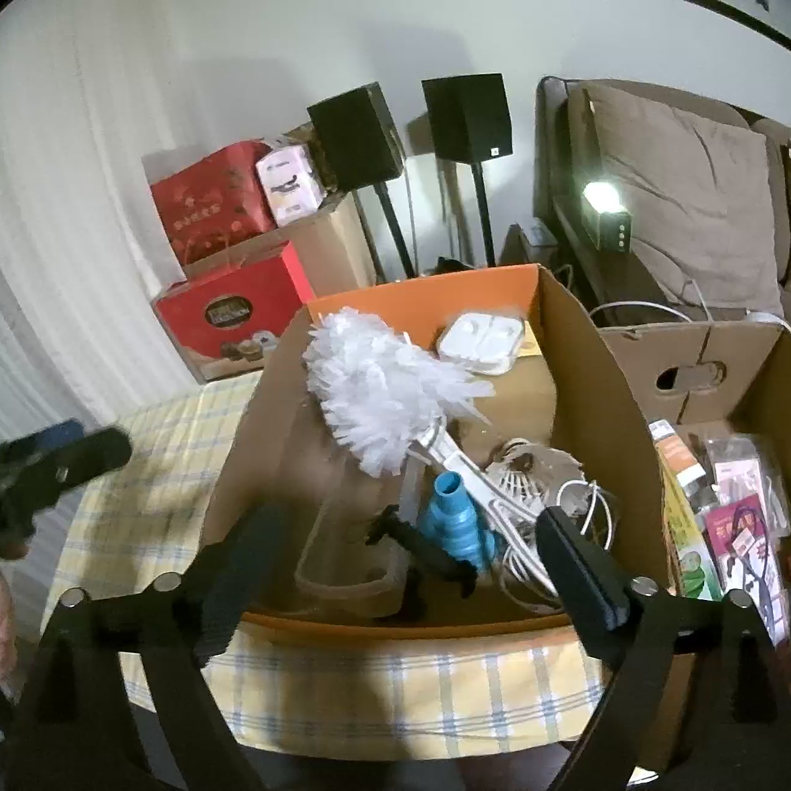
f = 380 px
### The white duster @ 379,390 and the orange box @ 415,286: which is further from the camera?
The orange box

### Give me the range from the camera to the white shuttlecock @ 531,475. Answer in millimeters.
256 millimeters

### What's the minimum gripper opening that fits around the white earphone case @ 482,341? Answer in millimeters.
63 millimeters

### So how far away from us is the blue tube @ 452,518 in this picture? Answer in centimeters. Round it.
21 centimeters

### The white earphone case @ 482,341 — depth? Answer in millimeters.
279 millimeters

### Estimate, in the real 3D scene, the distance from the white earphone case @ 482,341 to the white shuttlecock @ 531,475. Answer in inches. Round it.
4 inches

